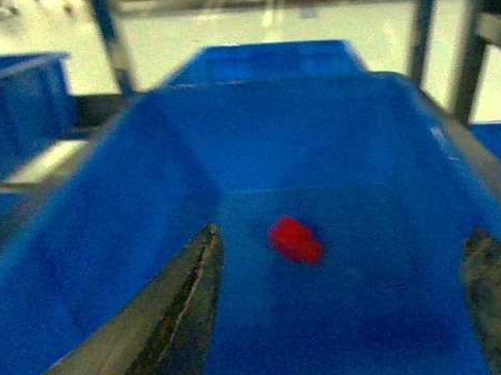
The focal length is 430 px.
### My fingers vs the red block near (289,237): how far apart, left to right?
2cm left

### Determine if the end effector, advanced 62cm along its pointing direction, would still be short of the red block near (289,237). (Y/N)
N

